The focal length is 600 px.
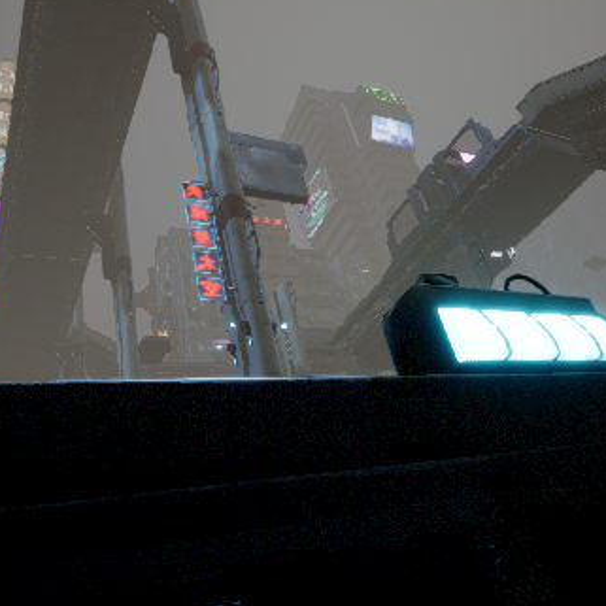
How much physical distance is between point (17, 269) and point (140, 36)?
796 inches

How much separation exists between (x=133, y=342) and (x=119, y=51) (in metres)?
15.3

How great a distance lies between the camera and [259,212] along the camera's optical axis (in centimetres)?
7830

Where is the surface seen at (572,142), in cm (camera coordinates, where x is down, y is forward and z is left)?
(-659, 2372, -1107)

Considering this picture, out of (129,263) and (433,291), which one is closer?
(433,291)

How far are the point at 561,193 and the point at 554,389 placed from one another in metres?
28.5

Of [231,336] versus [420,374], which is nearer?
[420,374]

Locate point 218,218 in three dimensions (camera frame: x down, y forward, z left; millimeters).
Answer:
(-3208, 22588, 3091)

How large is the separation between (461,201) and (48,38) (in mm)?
21079

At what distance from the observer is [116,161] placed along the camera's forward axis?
37.3m

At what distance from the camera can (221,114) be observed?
79.4 feet

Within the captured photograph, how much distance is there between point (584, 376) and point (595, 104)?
23.6 metres

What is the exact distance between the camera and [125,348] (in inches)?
1353

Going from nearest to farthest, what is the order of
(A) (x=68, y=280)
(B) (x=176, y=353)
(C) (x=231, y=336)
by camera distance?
(C) (x=231, y=336) < (A) (x=68, y=280) < (B) (x=176, y=353)

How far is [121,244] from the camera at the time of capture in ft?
125

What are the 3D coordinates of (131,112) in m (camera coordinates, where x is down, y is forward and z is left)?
(-10.87, 34.49, 9.62)

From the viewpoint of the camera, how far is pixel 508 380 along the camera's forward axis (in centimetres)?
234

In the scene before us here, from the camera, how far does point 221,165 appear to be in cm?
2255

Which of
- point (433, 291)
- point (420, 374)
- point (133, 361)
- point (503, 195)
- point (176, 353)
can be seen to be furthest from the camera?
point (176, 353)

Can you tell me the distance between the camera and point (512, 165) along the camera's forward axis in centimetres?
2584

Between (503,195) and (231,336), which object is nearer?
(231,336)

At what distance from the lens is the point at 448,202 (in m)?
28.4

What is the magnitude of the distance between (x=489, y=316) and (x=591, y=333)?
0.57 meters
